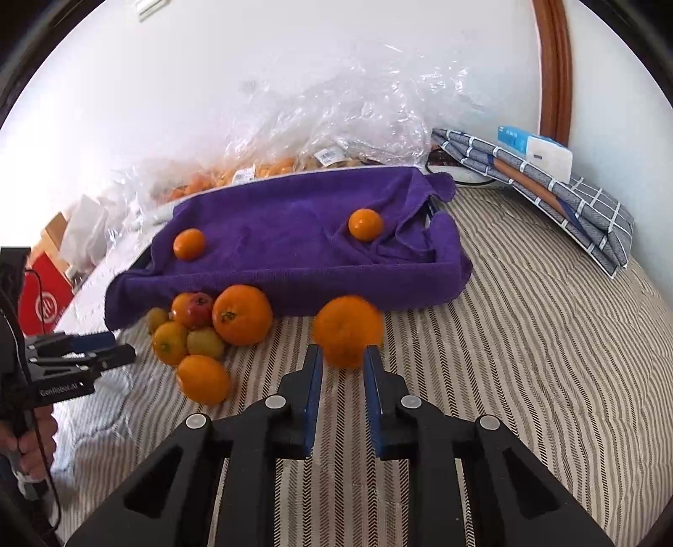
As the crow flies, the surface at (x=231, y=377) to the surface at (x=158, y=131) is 58.3 centimeters.
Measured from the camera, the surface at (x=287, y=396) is 8.2 centimeters away.
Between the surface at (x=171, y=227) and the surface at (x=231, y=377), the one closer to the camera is the surface at (x=231, y=377).
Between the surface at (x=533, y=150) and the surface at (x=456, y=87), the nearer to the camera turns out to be the surface at (x=456, y=87).
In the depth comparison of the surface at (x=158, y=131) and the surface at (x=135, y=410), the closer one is the surface at (x=135, y=410).
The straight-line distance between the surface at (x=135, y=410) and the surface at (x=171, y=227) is 24.4 centimeters.
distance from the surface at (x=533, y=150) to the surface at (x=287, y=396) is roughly 41.1 centimeters
